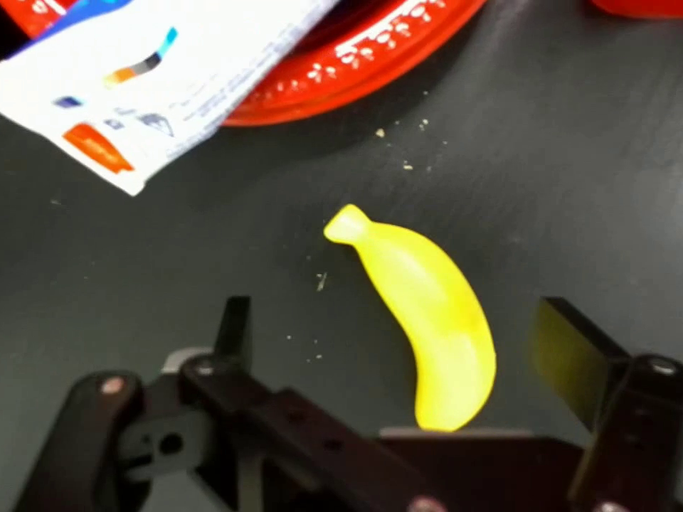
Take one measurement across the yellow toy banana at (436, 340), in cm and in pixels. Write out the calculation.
Actual span ~ 8.5 cm
Edge pixels: (378, 222), (474, 416)
Apparent span = sqrt((474 - 378)**2 + (416 - 222)**2) = 216 px
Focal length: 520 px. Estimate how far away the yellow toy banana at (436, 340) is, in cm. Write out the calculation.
Distance = focal length * actual span / apparent span = 520 * 8.5 / 216 = 20.5 cm
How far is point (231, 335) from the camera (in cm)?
13.1
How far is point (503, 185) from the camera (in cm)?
19.6
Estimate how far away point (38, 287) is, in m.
0.236
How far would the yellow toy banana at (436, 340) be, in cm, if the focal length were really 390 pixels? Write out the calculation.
Distance = focal length * actual span / apparent span = 390 * 8.5 / 216 = 15.3 cm
